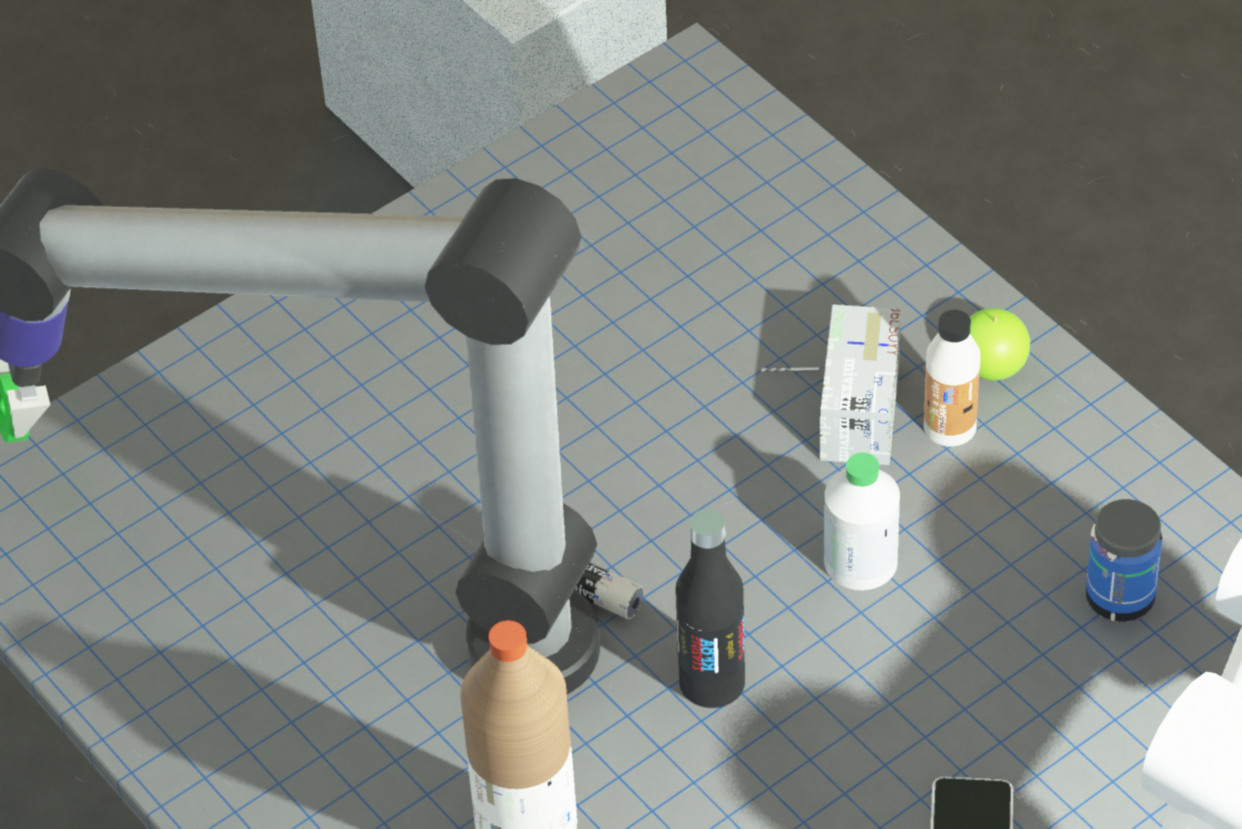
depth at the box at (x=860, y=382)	351 cm
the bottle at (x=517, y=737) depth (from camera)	308 cm
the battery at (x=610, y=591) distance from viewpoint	342 cm
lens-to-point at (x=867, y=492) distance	337 cm
